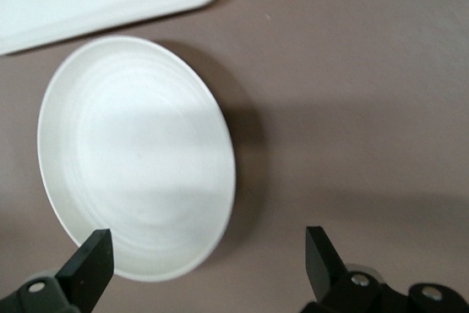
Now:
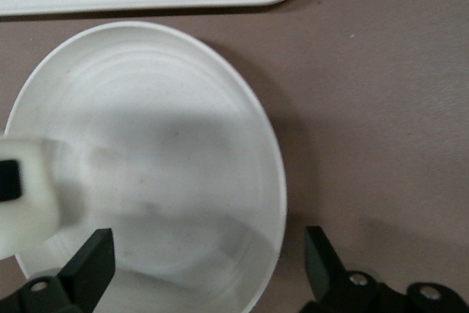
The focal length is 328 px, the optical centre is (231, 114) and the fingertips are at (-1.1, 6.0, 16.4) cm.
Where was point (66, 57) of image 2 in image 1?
[69, 74]
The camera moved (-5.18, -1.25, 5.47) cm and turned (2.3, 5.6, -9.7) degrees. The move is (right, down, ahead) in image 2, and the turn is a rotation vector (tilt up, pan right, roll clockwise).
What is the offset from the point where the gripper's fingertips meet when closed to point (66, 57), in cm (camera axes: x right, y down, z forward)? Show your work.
Same point in image 1: (69, 74)
Lens distortion: small
Without the rotation = (69, 74) rotated by (-2.3, -5.6, 9.7) degrees = (37, 55)
Shift in x = 37 - 66 = -29 px
Pixels from centre = 37 - 231 = -194 px
Depth = (focal length × move right - pixels from centre × move ahead) / shift = (328 × (-5.18) - (-194) × 5.47) / (-29) = (-1699.04 - (-1061.18)) / (-29) = -637.86 / (-29) = 22.0 cm
Right of the camera = (x - centre x) × depth / focal length = (66 - 231) × 22.0 / 328 = -11.1 cm
Down from the camera = (y - centre y) × depth / focal length = (57 - 114) × 22.0 / 328 = -3.8 cm
From the fingertips = (right, down, depth) - fingertips = (-11.1, -3.8, 22.0) - (-1.1, 6.0, 16.4) = (-10.0, -9.8, 5.6) cm
Between the fingers? no
